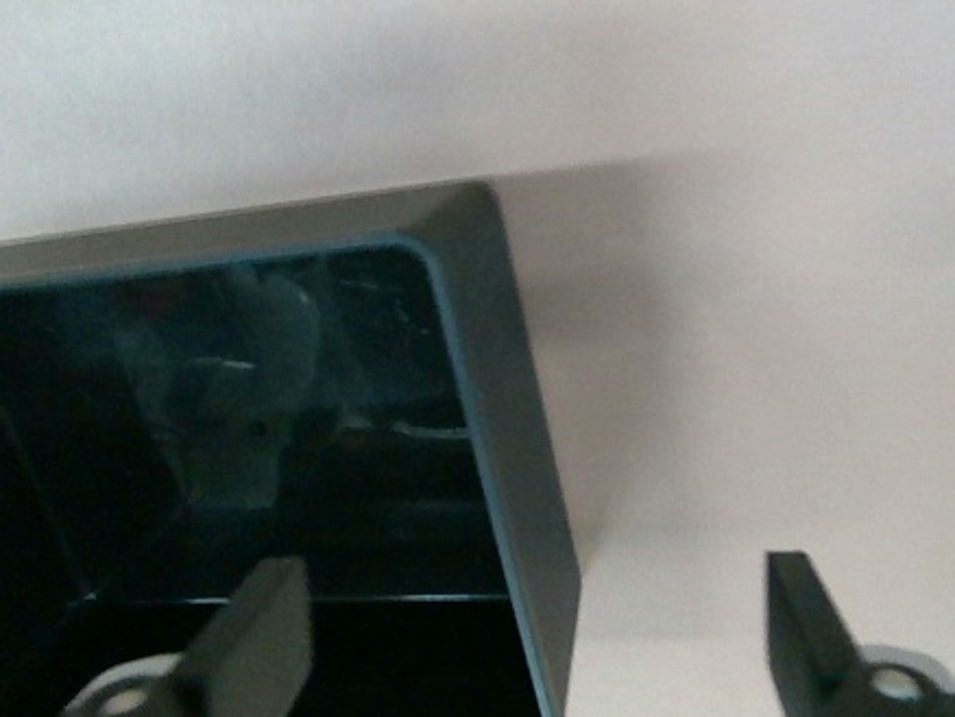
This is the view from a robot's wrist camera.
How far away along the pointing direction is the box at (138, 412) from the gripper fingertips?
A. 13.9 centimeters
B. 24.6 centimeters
B.

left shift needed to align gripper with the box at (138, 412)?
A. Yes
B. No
A.

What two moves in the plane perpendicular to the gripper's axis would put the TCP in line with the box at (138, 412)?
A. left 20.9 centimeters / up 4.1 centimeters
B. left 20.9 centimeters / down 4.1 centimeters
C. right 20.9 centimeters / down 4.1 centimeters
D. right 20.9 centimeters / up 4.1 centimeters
B.

